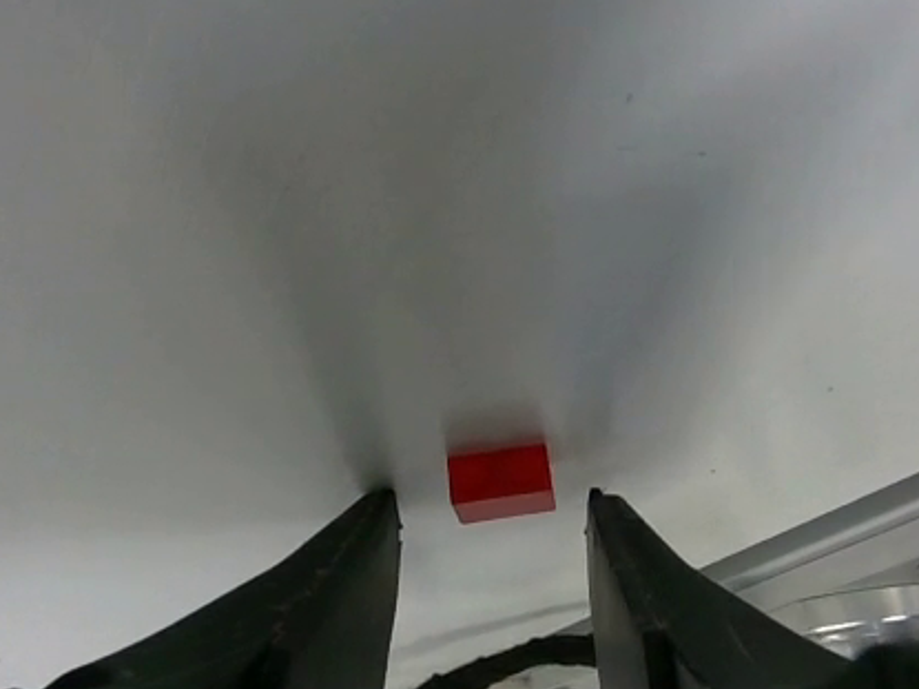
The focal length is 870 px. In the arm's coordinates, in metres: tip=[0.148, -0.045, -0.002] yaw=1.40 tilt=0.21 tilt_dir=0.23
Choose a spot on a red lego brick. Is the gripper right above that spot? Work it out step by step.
Red lego brick: at (499, 486)
Where the gripper would land: (488, 497)
Gap right in the image ≈ 0.002 m
Gap up in the image ≈ 0.018 m
Image right, in the arm's axes = (cos(yaw), sin(yaw)) = (cos(1.40), sin(1.40)) = (0.170, 0.985)
Image up, in the arm's axes = (-sin(yaw), cos(yaw)) = (-0.985, 0.170)
Move = gap right * image right + gap up * image up = 0.002 * (0.170, 0.985) + 0.018 * (-0.985, 0.170) = (-0.017, 0.005) m
Target = tip + move = (0.148, -0.045) + (-0.017, 0.005) = (0.131, -0.040) m
Distance to move = sqrt((-0.017)^2 + 0.005^2) = 0.018 m
Lined up (within 0.02 m)? 0.018 < 0.02, so yes
